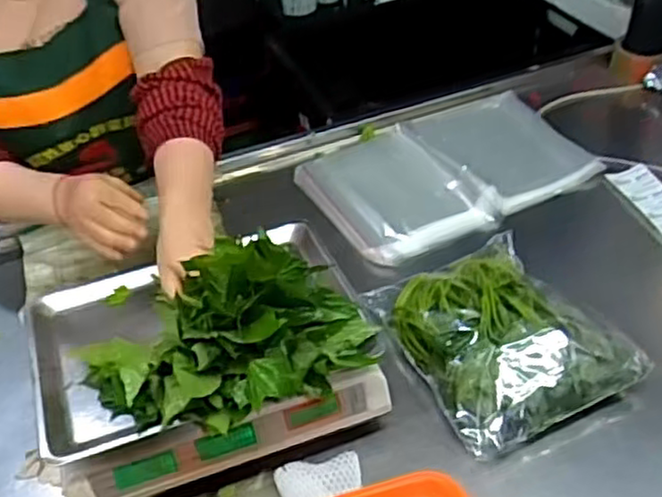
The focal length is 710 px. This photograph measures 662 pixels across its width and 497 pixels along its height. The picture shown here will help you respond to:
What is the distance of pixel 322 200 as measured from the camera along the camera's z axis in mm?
1019

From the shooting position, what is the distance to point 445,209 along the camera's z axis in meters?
0.947

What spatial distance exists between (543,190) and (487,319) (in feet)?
0.910

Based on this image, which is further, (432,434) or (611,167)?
(611,167)

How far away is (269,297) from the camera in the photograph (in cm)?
65.2

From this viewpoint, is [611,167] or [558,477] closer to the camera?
[558,477]

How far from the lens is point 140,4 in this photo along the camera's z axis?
2.843 feet

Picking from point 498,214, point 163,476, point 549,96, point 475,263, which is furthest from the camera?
point 549,96

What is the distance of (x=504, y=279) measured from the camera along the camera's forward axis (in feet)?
2.549

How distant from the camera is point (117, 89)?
90.2 cm

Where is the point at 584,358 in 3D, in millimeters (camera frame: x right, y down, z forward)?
(253, 110, 705)

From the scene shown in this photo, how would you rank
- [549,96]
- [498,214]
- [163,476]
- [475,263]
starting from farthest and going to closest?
[549,96] → [498,214] → [475,263] → [163,476]

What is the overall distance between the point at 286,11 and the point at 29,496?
1.118m

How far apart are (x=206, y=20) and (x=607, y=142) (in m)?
1.013

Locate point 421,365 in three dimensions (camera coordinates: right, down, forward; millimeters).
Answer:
(98, 128, 767)

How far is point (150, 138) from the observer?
82.2cm

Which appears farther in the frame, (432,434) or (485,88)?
(485,88)

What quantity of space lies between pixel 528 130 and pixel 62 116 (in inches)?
24.24

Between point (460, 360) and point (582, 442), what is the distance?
15.0 centimetres

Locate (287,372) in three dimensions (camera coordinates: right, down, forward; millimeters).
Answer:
(-38, 110, 620)

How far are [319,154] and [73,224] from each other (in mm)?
419

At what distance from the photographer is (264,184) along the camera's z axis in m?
1.064

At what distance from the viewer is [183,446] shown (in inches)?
25.93
